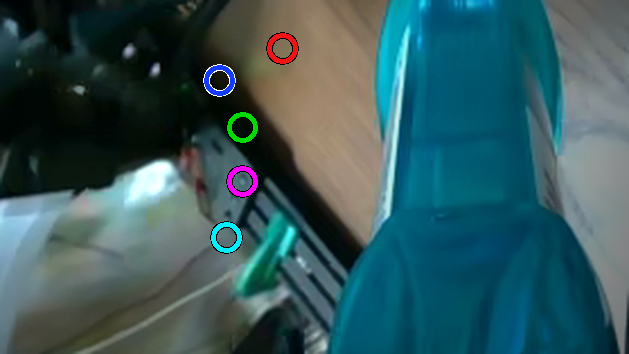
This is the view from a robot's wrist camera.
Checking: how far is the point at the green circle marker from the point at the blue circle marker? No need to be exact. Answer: 5 cm
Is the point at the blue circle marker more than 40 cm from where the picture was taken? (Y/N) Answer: Y
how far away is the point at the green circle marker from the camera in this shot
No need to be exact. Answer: 55 cm
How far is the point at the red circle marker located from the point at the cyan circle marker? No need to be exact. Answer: 15 cm
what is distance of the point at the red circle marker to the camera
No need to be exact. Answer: 51 cm
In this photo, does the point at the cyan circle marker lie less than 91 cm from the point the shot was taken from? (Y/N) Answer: Y
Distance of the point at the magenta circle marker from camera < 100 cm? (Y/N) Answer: Y
